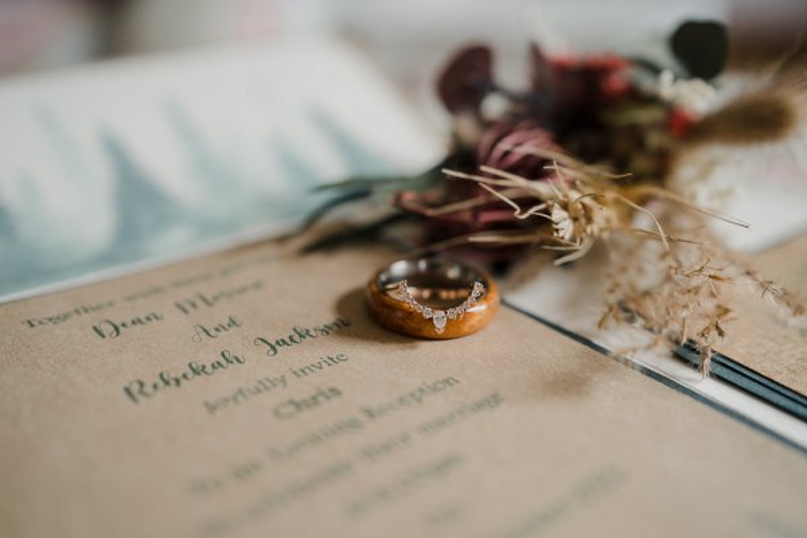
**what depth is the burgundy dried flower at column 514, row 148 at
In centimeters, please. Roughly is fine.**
21

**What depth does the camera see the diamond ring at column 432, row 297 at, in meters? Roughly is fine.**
0.21

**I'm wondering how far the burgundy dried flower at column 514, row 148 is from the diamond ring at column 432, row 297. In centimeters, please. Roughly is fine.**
3

